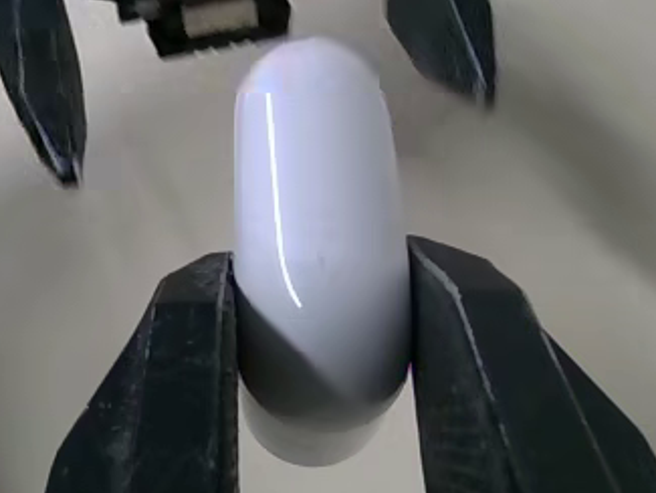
camera-to-spot at (477,419) distance: 0.070 m
distance from the spot at (166,378) to the spot at (432,17): 0.128 m
spatial distance the spot at (477,419) to the spot at (483,403): 0.002 m
d(the spot at (152,390), the spot at (443,271)): 0.033 m
the spot at (483,403) camera distance: 0.069 m
the spot at (152,390) range from camera: 0.068 m
